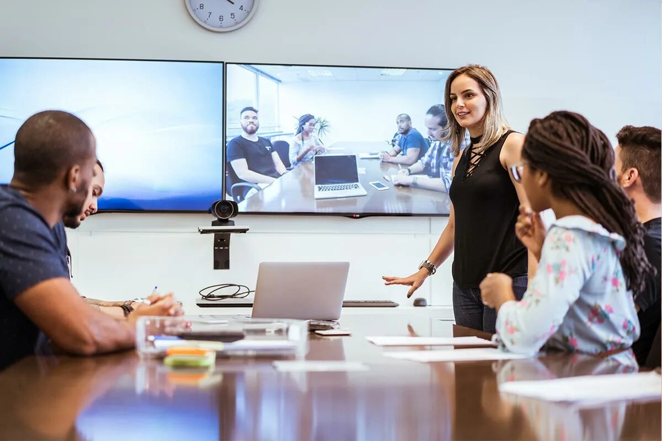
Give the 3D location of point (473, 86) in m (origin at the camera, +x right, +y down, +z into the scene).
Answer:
(0.52, -0.49, 2.56)

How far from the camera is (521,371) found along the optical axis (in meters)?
1.26

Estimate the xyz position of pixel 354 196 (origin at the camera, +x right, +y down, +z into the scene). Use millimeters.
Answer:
(141, -141, 4133)

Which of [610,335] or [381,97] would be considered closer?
[610,335]

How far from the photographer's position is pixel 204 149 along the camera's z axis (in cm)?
402

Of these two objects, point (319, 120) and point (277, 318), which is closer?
point (277, 318)

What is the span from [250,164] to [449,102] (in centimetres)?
162

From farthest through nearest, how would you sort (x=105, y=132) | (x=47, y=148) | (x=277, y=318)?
(x=105, y=132) → (x=277, y=318) → (x=47, y=148)

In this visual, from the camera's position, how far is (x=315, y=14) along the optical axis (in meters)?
4.16

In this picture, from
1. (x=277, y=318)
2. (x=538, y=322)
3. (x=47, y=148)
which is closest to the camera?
(x=538, y=322)

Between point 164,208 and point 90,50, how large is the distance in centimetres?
100

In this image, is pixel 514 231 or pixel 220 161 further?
pixel 220 161

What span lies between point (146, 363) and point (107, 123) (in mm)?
2893

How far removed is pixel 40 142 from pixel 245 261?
2.51m

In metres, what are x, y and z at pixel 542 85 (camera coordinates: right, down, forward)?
(1.29, -0.83, 4.30)

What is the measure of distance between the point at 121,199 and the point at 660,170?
2.92m

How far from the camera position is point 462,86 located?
2.59m

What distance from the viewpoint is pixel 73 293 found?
1.45 meters

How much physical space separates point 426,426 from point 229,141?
3.31m

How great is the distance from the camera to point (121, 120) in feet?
13.1

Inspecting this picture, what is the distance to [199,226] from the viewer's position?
13.4 ft

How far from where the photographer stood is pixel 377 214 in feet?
13.5

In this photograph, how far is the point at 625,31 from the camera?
4375 millimetres
